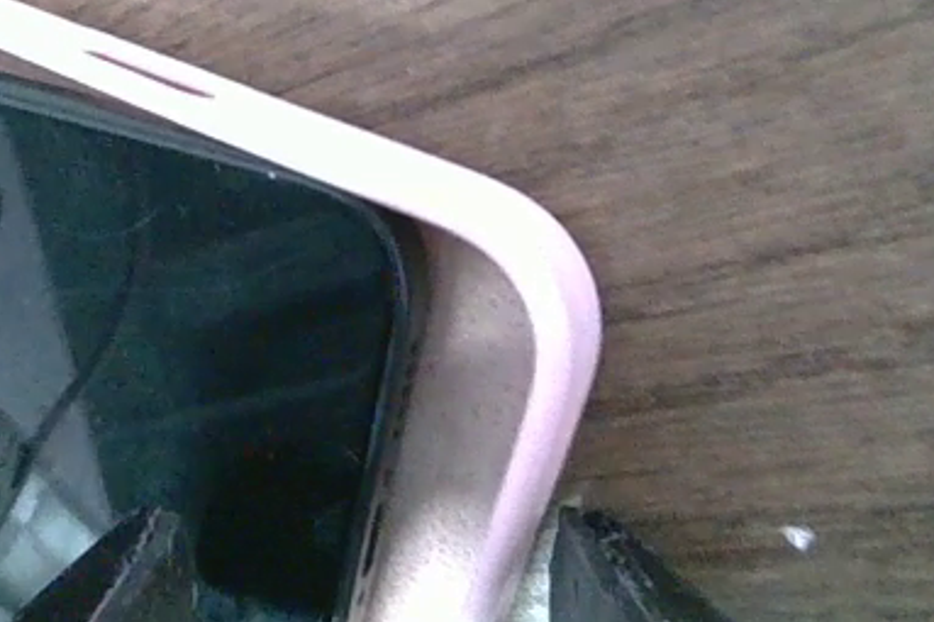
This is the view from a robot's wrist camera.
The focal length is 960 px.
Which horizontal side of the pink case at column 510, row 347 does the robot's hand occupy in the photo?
Left.
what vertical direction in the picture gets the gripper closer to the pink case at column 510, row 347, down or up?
Up.
